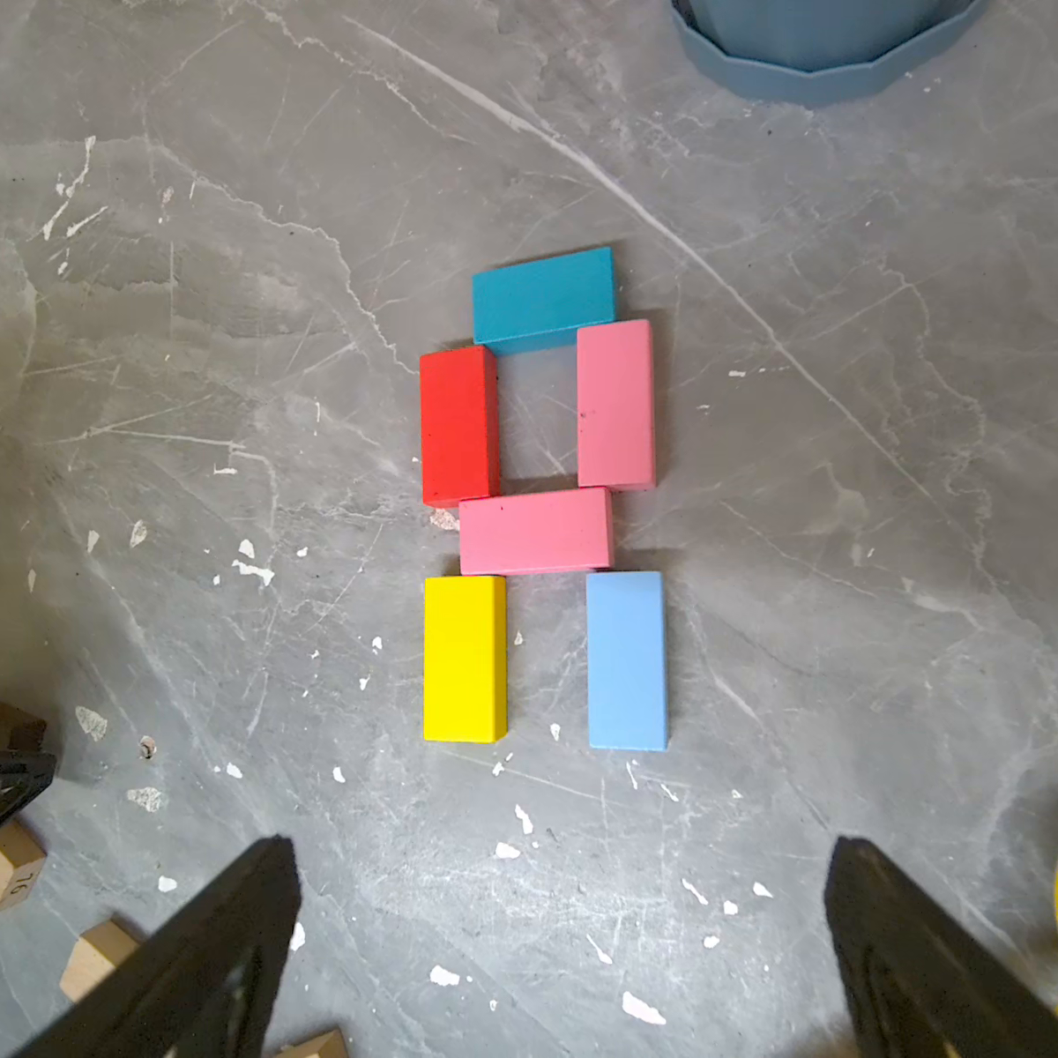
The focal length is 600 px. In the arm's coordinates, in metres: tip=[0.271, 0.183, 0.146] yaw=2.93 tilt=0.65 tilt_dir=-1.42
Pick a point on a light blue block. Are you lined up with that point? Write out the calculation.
Light blue block: pixel (628, 604)
Spot straight below the gripper: (643, 733)
Error right in the image ~ -0.005 m
Error up in the image ~ 0.044 m
Image right, in the arm's axes = (cos(yaw), sin(yaw)) = (cos(2.93), sin(2.93)) = (-0.978, 0.210)
Image up, in the arm's axes = (-sin(yaw), cos(yaw)) = (-0.210, -0.978)
Move = error right * image right + error up * image up = -0.005 * (-0.978, 0.210) + 0.044 * (-0.210, -0.978) = (-0.004, -0.044) m
Goal = tip + move = (0.271, 0.183) + (-0.004, -0.044) = (0.267, 0.139) m
Length of the move = sqrt((-0.004)**2 + (-0.044)**2) = 0.044 m
Lined up (within 0.02 m)? 0.044 >= 0.02, so no
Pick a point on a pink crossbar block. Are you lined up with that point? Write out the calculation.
Pink crossbar block: pixel (545, 531)
Spot straight below the gripper: (643, 733)
Error right in the image ~ -0.037 m
Error up in the image ~ 0.070 m
Image right, in the arm's axes = (cos(yaw), sin(yaw)) = (cos(2.93), sin(2.93)) = (-0.978, 0.210)
Image up, in the arm's axes = (-sin(yaw), cos(yaw)) = (-0.210, -0.978)
Move = error right * image right + error up * image up = -0.037 * (-0.978, 0.210) + 0.070 * (-0.210, -0.978) = (0.021, -0.076) m
Goal = tip + move = (0.271, 0.183) + (0.021, -0.076) = (0.292, 0.107) m
Length of the move = sqrt(0.021**2 + (-0.076)**2) = 0.079 m
Lined up (within 0.02 m)? 0.079 >= 0.02, so no
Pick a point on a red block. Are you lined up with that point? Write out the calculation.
Red block: pixel (457, 372)
Spot straight below the gripper: (643, 733)
Error right in the image ~ -0.075 m
Error up in the image ~ 0.133 m
Image right, in the arm's axes = (cos(yaw), sin(yaw)) = (cos(2.93), sin(2.93)) = (-0.978, 0.210)
Image up, in the arm's axes = (-sin(yaw), cos(yaw)) = (-0.210, -0.978)
Move = error right * image right + error up * image up = -0.075 * (-0.978, 0.210) + 0.133 * (-0.210, -0.978) = (0.045, -0.146) m
Goal = tip + move = (0.271, 0.183) + (0.045, -0.146) = (0.316, 0.037) m
Length of the move = sqrt(0.045**2 + (-0.146)**2) = 0.153 m
Lined up (within 0.02 m)? 0.153 >= 0.02, so no
